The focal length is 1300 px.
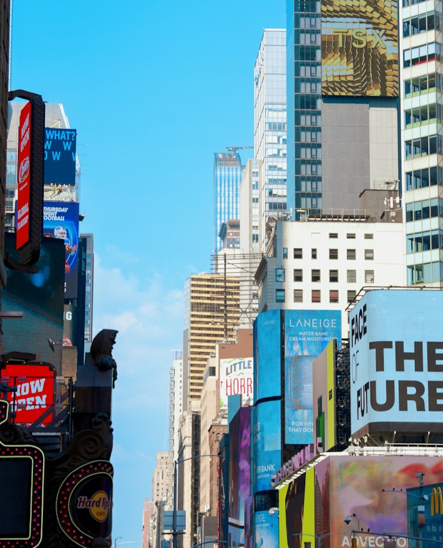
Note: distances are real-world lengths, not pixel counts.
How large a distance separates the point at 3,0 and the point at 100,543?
155 ft

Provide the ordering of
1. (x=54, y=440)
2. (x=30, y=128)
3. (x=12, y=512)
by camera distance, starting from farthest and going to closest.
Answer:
(x=30, y=128), (x=54, y=440), (x=12, y=512)

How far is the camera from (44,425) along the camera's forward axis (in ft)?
199

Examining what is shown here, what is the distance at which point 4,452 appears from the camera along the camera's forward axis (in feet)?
68.8

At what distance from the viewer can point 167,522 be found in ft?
224

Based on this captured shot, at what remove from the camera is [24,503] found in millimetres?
20810

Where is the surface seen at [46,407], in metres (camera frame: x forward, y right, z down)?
(60.59, -8.10, 6.17)

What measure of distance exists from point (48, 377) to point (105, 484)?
134 feet

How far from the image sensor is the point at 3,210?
66.7 m

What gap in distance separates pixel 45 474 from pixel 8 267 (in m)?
46.9

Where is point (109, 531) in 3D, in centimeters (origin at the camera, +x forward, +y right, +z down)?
(2135, -183, 420)

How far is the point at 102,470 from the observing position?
2191cm

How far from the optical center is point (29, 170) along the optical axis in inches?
2200

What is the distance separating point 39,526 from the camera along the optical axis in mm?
20744

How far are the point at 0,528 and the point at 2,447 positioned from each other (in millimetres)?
1311

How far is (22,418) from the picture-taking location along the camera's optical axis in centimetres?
6159

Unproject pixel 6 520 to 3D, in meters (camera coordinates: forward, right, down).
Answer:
(20.55, -3.37, 3.87)

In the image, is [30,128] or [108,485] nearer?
[108,485]

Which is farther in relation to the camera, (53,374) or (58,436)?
(53,374)

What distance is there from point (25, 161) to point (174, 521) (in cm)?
2118

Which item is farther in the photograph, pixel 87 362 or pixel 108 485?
pixel 87 362

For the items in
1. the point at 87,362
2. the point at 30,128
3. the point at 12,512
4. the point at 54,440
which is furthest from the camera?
the point at 30,128

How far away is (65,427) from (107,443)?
86.6 ft
